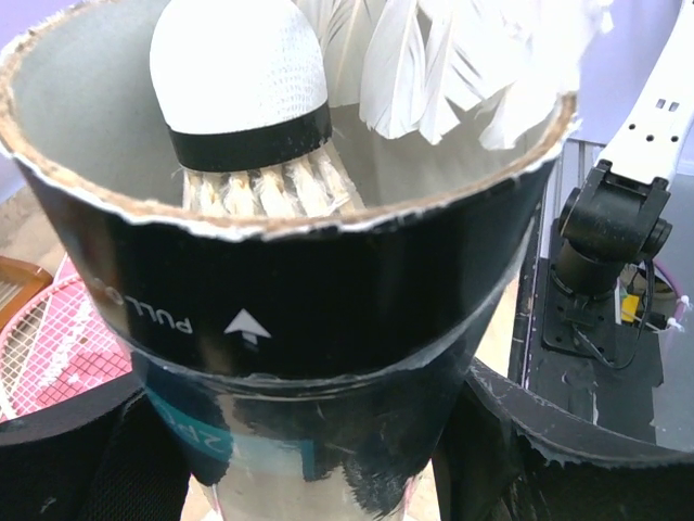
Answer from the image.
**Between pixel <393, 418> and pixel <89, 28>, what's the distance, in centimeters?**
roughly 7.6 centimeters

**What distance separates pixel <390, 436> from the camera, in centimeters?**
roughly 7.9 centimeters

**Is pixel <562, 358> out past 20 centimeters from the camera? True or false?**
true

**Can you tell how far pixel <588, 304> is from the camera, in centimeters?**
roughly 49.1 centimeters

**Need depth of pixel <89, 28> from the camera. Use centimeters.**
roughly 7.1 centimeters

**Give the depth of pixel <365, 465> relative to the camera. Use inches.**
roughly 3.3 inches

